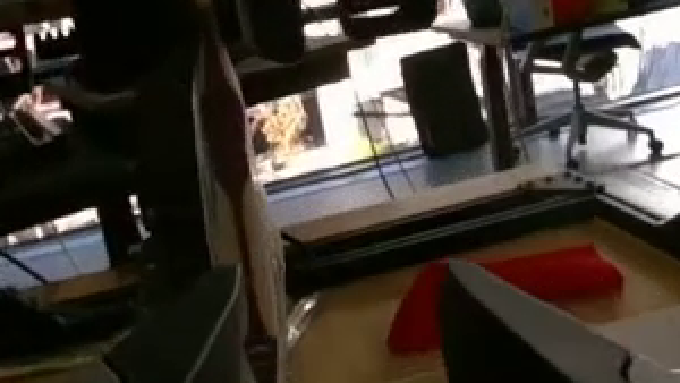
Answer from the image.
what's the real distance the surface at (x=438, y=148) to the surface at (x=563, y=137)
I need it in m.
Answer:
Around 0.63 m.
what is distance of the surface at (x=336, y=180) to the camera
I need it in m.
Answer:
Around 3.62 m.
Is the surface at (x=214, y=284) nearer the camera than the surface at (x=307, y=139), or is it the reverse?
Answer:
The surface at (x=214, y=284).
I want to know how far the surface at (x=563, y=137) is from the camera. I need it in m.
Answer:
Around 3.58 m.
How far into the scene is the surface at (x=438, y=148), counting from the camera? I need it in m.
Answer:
Around 3.43 m.
